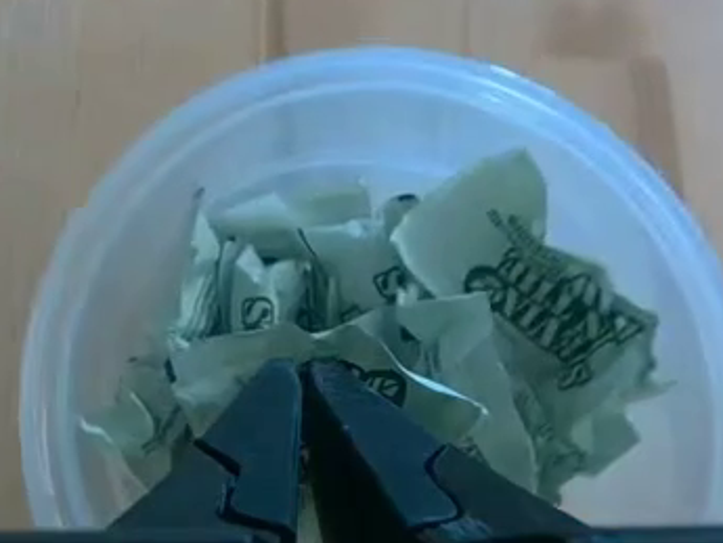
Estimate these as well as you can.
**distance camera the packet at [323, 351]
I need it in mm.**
~112 millimetres.

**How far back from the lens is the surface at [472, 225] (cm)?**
~12.3 centimetres.

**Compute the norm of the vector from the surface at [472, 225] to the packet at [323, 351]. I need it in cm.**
~3.4 centimetres.

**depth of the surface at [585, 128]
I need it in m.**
~0.114 metres.

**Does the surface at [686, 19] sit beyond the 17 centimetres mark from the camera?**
Yep.

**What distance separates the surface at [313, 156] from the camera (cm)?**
~12.0 centimetres.

